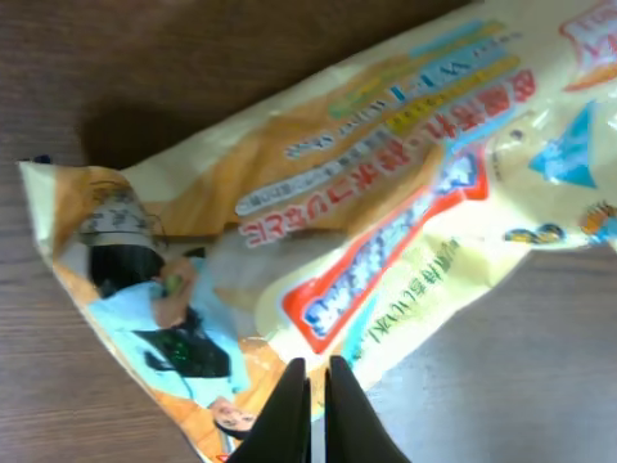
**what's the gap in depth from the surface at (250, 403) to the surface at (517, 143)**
roughly 2.3 centimetres

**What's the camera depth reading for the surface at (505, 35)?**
roughly 12.6 centimetres

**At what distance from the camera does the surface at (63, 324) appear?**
roughly 14.7 centimetres

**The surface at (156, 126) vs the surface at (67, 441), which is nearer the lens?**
the surface at (156, 126)

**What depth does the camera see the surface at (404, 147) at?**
roughly 11.7 centimetres

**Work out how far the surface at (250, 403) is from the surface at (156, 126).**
roughly 8.7 centimetres

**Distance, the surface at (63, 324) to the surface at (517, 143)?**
roughly 16.7 centimetres

